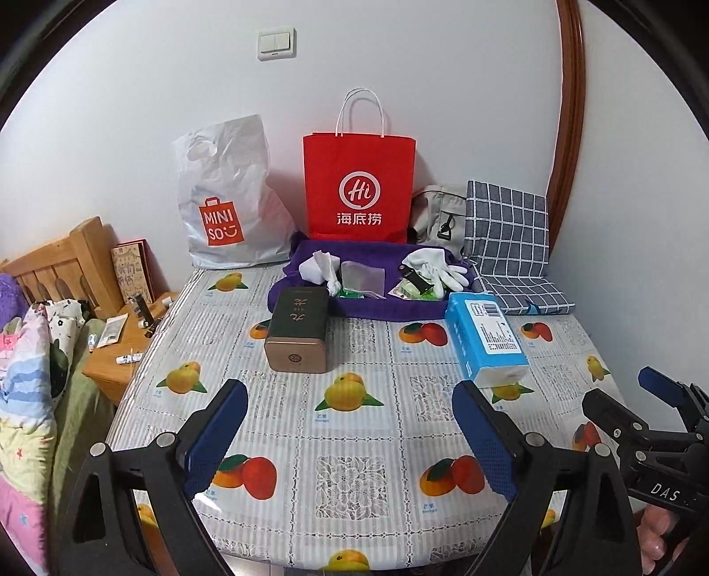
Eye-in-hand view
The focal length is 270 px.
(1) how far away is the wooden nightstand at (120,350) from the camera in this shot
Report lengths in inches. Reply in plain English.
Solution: About 22.5 in from the camera.
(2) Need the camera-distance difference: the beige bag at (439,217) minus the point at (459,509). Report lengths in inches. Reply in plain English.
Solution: By about 14.1 in.
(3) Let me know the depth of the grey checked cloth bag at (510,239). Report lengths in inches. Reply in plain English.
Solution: The grey checked cloth bag at (510,239) sits about 21.4 in away.
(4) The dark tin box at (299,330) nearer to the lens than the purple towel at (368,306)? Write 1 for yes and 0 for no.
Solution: 1
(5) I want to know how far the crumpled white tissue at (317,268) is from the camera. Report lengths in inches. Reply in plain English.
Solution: Roughly 19.9 in from the viewpoint.
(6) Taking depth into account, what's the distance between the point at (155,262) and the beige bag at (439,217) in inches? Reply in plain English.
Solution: Somewhere around 34.3 in.
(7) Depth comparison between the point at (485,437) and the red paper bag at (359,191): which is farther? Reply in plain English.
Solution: My answer is the red paper bag at (359,191).
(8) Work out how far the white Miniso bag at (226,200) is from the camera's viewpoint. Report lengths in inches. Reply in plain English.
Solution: Depth: 17.3 in.
